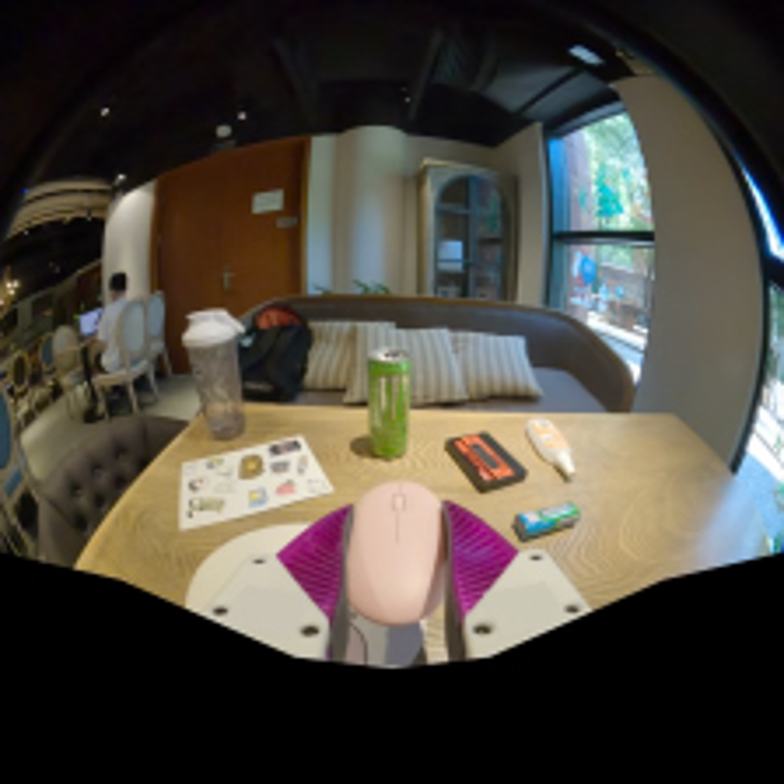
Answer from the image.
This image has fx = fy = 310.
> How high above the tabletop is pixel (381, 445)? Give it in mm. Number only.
23
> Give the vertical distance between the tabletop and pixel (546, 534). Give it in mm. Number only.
0
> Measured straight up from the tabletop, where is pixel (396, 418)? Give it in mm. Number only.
69
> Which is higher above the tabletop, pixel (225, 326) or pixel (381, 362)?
pixel (225, 326)
